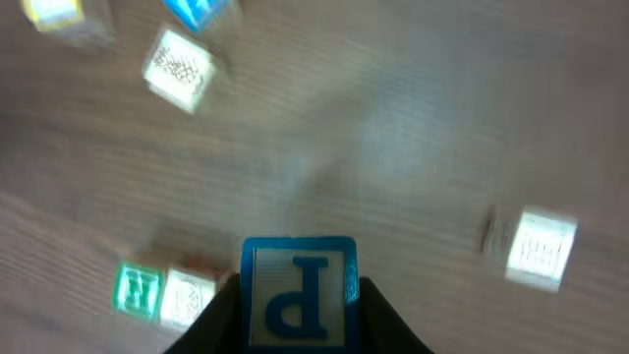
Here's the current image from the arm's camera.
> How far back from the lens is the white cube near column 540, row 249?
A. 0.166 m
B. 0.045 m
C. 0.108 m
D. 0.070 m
A
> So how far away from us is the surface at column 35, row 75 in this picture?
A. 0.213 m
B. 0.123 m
A
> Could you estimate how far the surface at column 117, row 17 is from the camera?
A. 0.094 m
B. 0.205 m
B
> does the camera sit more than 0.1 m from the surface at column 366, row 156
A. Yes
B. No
A
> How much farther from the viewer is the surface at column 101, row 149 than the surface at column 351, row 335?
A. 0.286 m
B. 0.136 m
B
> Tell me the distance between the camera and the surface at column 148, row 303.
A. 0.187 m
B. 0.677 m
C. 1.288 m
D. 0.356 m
A
